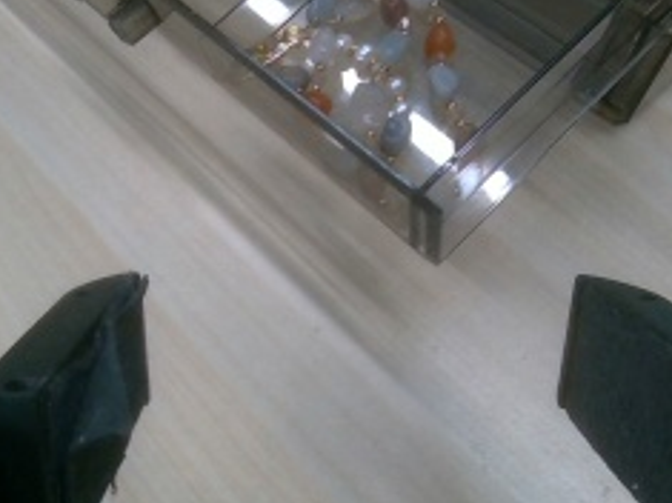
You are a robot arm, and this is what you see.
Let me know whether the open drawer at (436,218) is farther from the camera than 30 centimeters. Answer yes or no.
No.

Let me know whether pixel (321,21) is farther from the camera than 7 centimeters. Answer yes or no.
Yes.

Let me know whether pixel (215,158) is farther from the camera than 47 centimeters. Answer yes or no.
No.

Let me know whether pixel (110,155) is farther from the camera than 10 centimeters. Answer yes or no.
Yes.

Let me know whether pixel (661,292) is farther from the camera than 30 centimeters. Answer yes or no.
No.

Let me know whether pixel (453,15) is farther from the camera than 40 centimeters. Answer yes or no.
No.

